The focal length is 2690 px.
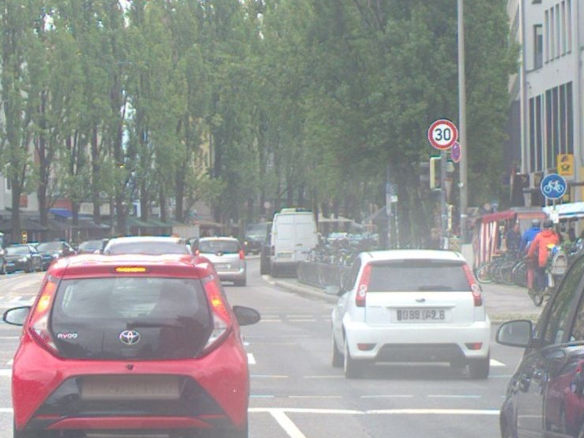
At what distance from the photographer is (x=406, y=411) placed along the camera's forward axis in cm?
2469

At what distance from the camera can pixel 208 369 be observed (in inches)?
686

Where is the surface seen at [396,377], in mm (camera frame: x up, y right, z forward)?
(-1782, 1183, 30381)

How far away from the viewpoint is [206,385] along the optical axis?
1743 cm

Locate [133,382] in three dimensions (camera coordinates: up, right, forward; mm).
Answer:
(-1053, -1025, 17411)

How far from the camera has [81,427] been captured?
677 inches

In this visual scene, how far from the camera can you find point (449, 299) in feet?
97.8

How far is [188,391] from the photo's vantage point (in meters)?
17.4

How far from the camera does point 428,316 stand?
29918 mm

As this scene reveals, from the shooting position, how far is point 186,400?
17410 millimetres

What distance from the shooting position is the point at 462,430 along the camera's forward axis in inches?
874
